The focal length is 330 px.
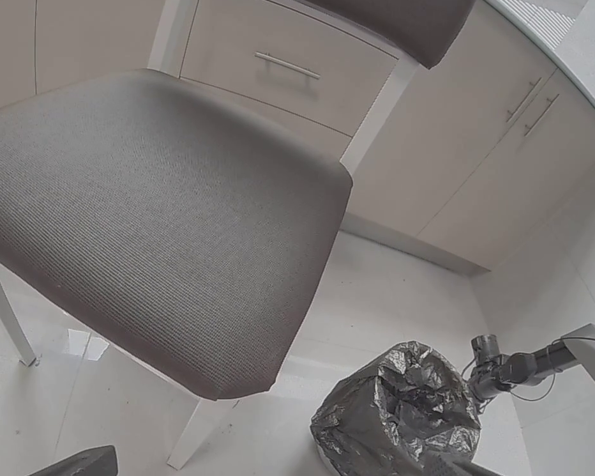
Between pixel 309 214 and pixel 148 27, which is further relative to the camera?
pixel 148 27

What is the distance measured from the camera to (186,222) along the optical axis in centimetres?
24.2

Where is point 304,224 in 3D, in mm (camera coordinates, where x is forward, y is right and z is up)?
(309, 6, 13)

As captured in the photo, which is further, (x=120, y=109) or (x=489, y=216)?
(x=489, y=216)

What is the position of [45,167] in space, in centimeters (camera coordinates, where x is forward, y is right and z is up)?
(21.6, -19.3, 6.2)

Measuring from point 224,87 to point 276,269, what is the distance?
0.65m

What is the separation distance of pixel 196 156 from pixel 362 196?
29.31 inches

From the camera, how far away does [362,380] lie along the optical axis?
1.600ft

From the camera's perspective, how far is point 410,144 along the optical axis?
0.87m

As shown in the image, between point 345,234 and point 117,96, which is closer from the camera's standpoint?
point 117,96

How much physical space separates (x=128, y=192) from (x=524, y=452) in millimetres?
1257

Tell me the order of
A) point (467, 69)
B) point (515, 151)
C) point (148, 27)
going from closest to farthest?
1. point (148, 27)
2. point (467, 69)
3. point (515, 151)

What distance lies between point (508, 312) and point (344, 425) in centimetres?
96.4

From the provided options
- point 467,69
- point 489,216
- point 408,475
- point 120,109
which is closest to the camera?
point 120,109

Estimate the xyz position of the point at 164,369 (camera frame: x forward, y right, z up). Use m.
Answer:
(0.178, -0.080, -0.078)

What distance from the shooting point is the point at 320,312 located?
0.86 metres

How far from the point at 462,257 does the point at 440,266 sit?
0.13 m

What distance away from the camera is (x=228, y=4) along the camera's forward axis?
2.054 ft

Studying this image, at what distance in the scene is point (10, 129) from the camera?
8.97 inches

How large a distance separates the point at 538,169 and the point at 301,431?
100.6 centimetres

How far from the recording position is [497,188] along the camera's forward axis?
3.188 feet

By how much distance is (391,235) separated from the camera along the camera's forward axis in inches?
46.38

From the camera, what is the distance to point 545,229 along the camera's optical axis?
41.80 inches
